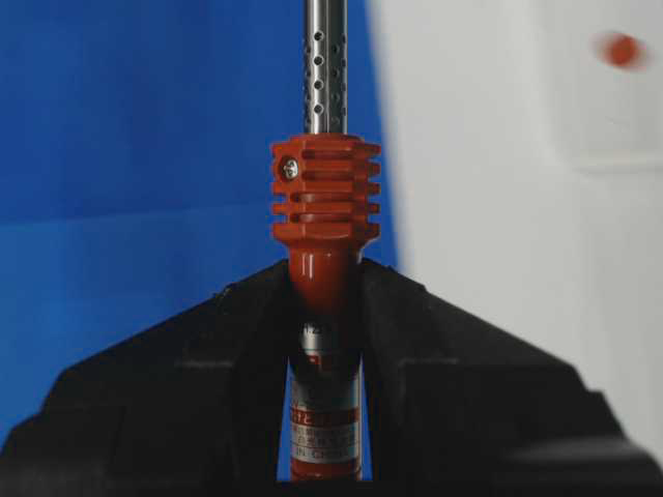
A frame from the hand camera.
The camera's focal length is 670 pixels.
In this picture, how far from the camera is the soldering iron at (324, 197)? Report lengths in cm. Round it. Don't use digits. fourteen centimetres
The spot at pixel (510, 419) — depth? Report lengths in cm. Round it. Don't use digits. seven centimetres
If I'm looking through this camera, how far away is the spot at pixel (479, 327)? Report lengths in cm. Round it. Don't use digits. ten centimetres
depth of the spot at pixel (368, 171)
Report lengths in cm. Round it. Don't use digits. fifteen centimetres
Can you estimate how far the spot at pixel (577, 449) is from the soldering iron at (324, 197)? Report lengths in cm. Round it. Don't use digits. nine centimetres
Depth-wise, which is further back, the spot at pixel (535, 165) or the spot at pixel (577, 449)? the spot at pixel (535, 165)
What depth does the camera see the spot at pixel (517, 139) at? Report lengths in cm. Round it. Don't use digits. thirty-one centimetres
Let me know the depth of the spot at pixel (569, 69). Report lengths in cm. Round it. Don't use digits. thirty-two centimetres
